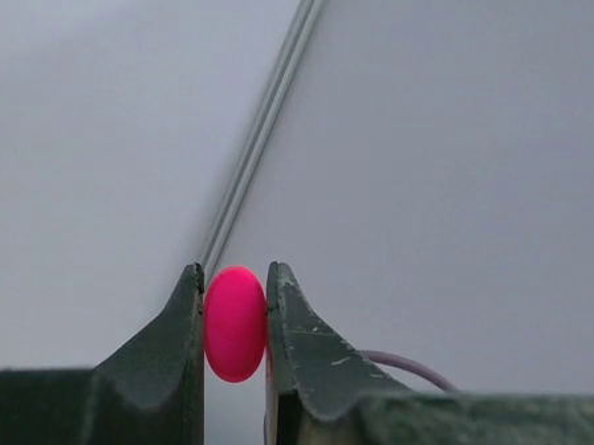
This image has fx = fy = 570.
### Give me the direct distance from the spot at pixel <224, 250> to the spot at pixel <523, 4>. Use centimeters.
roughly 60.8 cm

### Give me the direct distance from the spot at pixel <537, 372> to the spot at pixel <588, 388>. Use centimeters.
roughly 5.9 cm

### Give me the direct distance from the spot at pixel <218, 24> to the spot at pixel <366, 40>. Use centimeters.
roughly 25.7 cm

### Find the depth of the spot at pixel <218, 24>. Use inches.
roughly 32.4 in

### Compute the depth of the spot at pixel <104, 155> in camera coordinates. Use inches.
roughly 28.8 in

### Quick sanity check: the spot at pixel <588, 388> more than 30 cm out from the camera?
yes

